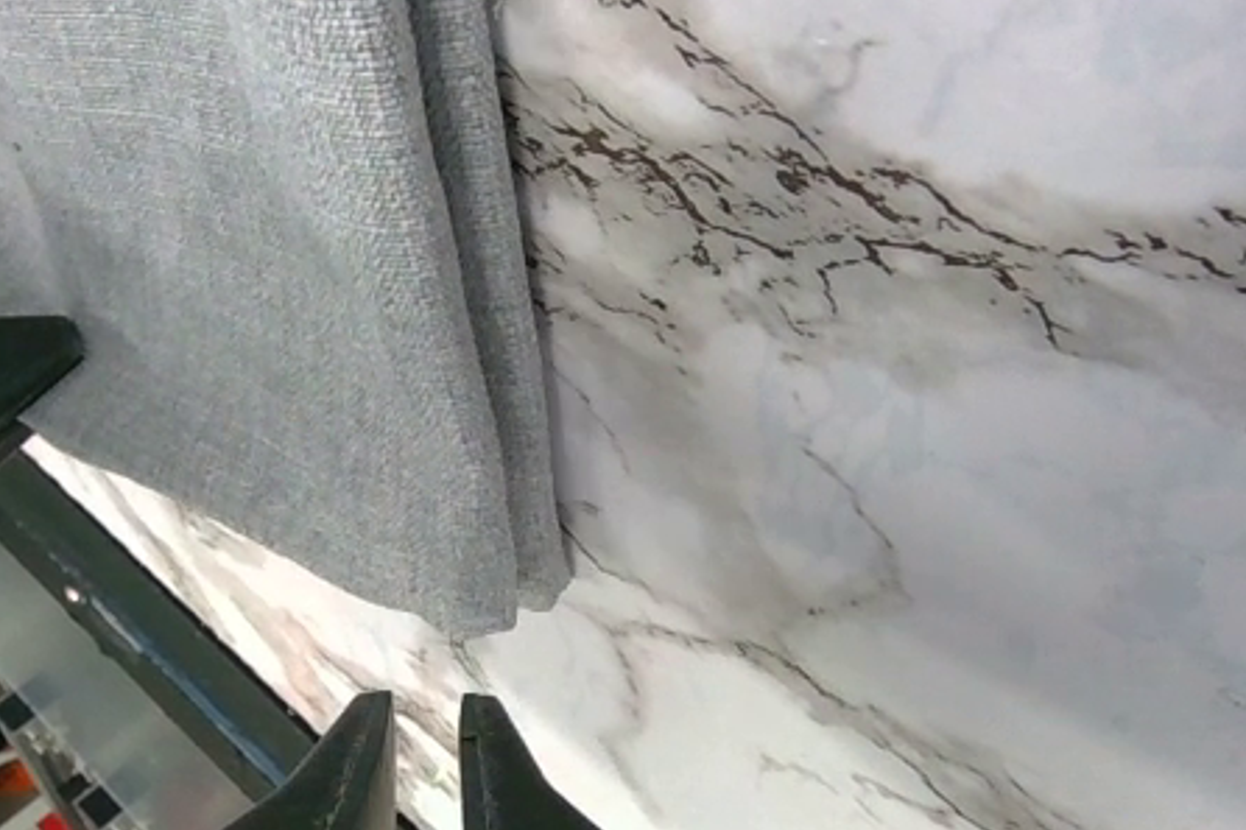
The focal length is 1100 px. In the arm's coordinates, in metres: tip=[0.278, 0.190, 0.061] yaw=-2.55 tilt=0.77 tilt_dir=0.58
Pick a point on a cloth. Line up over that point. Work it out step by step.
Cloth: at (194, 127)
Spot straight below the gripper: (639, 532)
Error right in the picture ~ -0.081 m
Error up in the picture ~ 0.044 m
Picture right, in the arm's axes = (cos(yaw), sin(yaw)) = (cos(-2.55), sin(-2.55)) = (-0.830, -0.558)
Picture up, in the arm's axes = (-sin(yaw), cos(yaw)) = (0.558, -0.830)
Move = error right * picture right + error up * picture up = -0.081 * (-0.830, -0.558) + 0.044 * (0.558, -0.830) = (0.092, 0.009) m
Target = tip + move = (0.278, 0.190) + (0.092, 0.009) = (0.370, 0.199) m
Length of the move = sqrt(0.092**2 + 0.009**2) = 0.092 m
Lined up before the move (within 0.02 m)? 0.092 >= 0.02, so no
